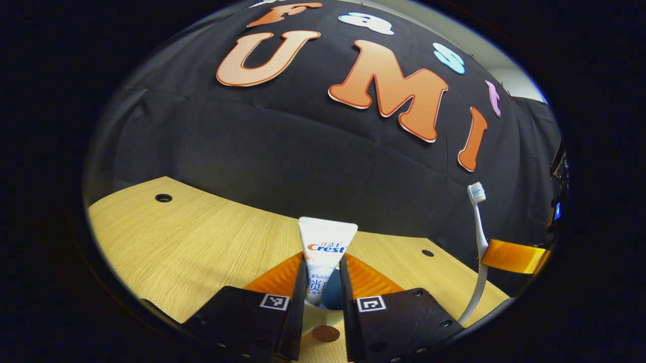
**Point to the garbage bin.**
can't see any garbage bin

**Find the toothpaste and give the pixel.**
327,237

